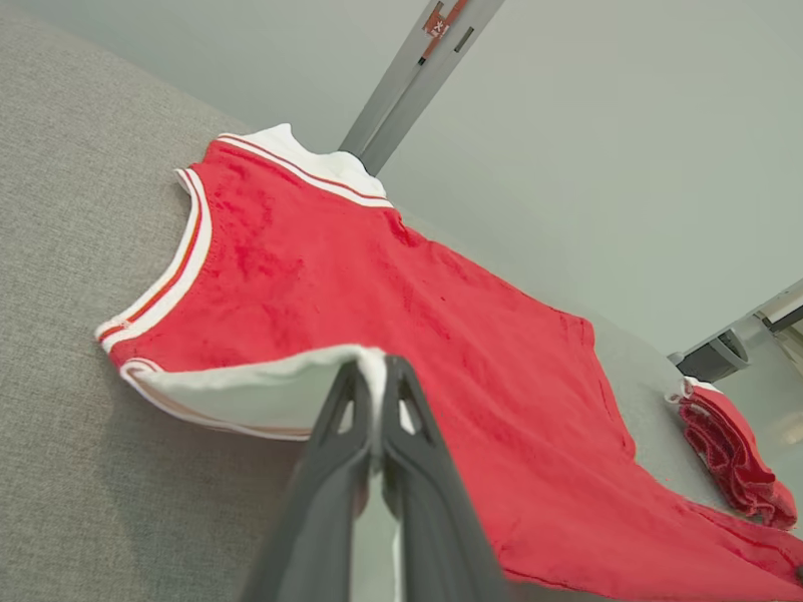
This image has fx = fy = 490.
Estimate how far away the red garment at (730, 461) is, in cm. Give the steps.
Physical size ~ 5.3 cm
Edge pixels: (712, 474), (756, 444)
Apparent size = sqrt((756 - 712)**2 + (474 - 444)**2) = 53 px
Depth = focal length * physical size / apparent size = 490 * 5.3 / 53 = 49.0 cm
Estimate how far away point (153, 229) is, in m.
0.285
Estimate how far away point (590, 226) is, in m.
0.904
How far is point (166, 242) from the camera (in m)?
0.284
